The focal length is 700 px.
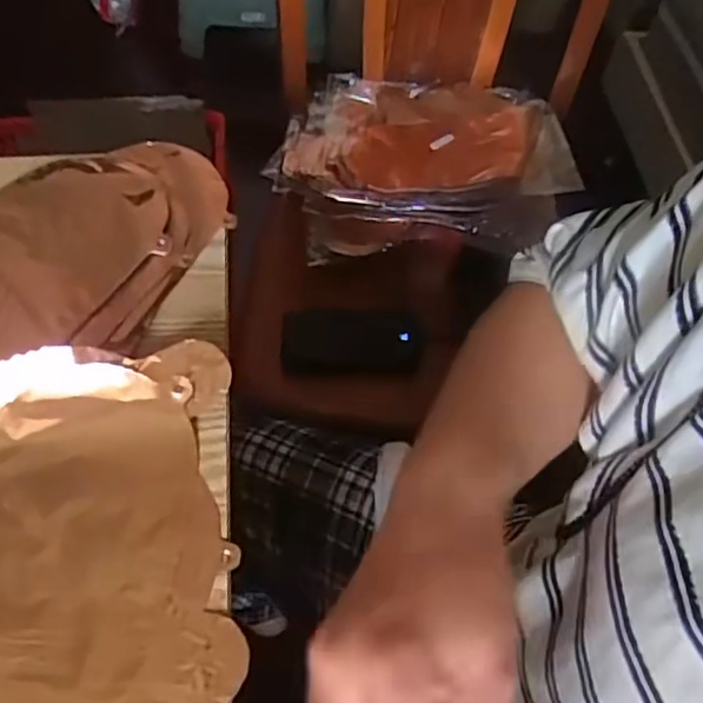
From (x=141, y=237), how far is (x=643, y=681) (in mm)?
430

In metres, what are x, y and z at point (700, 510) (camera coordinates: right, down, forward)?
(0.126, 0.057, 0.254)

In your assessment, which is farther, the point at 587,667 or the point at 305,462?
the point at 305,462

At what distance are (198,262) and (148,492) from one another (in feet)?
0.527

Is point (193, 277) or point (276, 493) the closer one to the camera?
point (193, 277)

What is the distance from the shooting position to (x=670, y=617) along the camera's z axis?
9.89 inches

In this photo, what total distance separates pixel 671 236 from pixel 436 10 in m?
0.794

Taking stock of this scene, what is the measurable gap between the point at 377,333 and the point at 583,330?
0.488 metres

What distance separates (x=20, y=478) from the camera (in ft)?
1.188

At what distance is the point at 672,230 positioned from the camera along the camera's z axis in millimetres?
298

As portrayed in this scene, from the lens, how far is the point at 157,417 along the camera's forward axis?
1.243ft

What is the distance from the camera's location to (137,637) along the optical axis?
0.329 metres

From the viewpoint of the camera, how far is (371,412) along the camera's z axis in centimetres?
79.7

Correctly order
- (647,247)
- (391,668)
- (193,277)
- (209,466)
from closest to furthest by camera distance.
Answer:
(391,668), (647,247), (209,466), (193,277)

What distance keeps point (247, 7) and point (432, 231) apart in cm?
139.4

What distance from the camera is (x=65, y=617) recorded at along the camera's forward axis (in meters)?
0.332

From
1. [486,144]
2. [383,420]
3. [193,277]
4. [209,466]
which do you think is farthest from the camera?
[486,144]

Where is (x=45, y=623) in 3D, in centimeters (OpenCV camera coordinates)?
(-14.3, 12.7, 33.0)

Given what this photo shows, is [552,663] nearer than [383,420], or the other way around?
[552,663]

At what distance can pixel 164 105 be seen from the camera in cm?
90.5

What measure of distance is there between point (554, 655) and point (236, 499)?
0.372m

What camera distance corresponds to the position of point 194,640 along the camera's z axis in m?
0.328

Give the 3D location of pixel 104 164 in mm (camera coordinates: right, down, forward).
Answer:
(-178, -135, 500)
